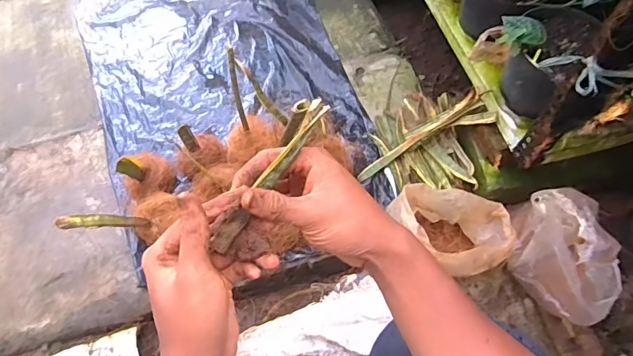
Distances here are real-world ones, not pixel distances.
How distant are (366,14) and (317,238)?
995 millimetres

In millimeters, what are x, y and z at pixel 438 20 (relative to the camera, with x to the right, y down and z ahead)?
(270, -349, 1010)

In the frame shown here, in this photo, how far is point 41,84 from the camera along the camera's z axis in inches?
43.72

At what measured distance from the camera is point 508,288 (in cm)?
85.0

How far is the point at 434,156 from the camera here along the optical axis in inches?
37.66

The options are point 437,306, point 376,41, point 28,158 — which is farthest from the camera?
point 376,41

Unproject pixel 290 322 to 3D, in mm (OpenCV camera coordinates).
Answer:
(-41, 226, 715)

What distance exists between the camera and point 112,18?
1235 mm

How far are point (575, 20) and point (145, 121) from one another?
2.932ft

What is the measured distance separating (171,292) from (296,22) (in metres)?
0.99

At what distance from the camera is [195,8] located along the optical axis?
4.038ft

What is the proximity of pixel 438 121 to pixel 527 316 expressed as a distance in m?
0.41

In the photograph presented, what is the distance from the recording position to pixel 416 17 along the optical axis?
1.27 m

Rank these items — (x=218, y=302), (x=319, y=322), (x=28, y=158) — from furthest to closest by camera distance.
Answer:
(x=28, y=158) → (x=319, y=322) → (x=218, y=302)

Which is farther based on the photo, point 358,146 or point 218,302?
point 358,146

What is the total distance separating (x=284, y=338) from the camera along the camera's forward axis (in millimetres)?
686

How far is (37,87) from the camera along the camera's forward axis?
1103 mm

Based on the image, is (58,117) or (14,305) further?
(58,117)

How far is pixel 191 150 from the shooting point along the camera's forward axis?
878 millimetres

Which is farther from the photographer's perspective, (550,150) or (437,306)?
(550,150)

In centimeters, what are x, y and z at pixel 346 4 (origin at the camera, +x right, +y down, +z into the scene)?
(8.2, -46.5, 122.8)

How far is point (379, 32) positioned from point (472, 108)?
368mm

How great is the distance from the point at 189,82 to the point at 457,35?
62.8cm
